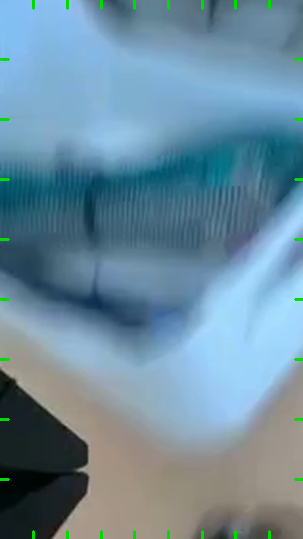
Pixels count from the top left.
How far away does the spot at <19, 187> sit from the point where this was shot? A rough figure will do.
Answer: 30 centimeters
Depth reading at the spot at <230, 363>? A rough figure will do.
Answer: 19 centimeters
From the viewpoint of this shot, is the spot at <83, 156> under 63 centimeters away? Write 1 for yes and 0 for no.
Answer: 1
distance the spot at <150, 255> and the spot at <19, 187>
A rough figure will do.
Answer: 7 centimeters
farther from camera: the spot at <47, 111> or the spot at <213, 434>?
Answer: the spot at <47, 111>
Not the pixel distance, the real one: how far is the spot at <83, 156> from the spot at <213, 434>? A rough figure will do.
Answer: 16 centimeters
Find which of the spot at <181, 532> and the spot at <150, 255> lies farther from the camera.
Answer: the spot at <150, 255>
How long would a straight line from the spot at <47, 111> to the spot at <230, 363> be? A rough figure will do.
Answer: 20 centimeters
